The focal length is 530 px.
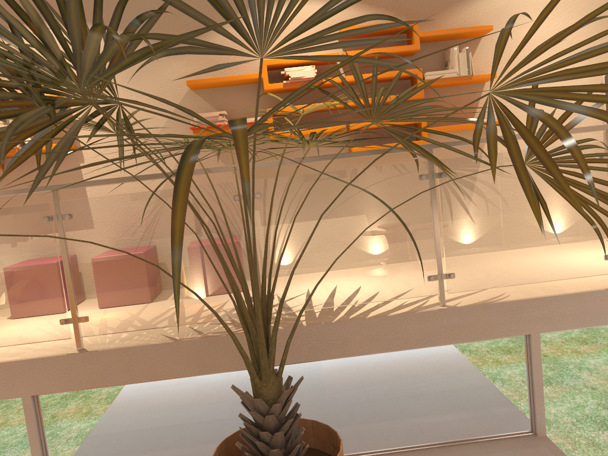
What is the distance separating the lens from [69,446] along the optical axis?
289 centimetres

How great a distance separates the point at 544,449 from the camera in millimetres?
2846

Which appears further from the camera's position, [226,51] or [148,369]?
[148,369]

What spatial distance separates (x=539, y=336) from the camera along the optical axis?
9.56 feet

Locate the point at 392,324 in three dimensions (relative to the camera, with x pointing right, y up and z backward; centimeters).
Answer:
(48, -53, -287)

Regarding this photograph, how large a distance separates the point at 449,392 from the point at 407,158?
196 cm

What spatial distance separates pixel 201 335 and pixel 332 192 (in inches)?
41.6

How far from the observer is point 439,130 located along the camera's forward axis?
13.2 ft

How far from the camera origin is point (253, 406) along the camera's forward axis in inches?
85.7

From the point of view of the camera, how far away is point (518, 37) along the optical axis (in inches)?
165

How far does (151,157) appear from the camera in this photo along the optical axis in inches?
66.4

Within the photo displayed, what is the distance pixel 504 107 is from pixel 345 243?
149cm

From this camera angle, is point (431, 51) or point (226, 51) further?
point (431, 51)

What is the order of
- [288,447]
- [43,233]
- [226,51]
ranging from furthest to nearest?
[43,233]
[288,447]
[226,51]

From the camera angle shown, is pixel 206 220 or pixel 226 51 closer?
pixel 226 51

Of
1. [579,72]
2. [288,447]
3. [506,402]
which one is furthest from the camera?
[506,402]

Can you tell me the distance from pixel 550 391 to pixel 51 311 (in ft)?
9.17

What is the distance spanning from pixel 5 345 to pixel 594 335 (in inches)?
127

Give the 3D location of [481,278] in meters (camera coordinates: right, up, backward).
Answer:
(0.98, -0.28, -2.90)

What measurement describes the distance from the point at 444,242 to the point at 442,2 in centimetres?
227

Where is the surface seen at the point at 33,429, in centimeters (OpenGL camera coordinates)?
(-145, -108, -283)

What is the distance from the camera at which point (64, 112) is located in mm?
1796

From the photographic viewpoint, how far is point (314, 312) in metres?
3.09
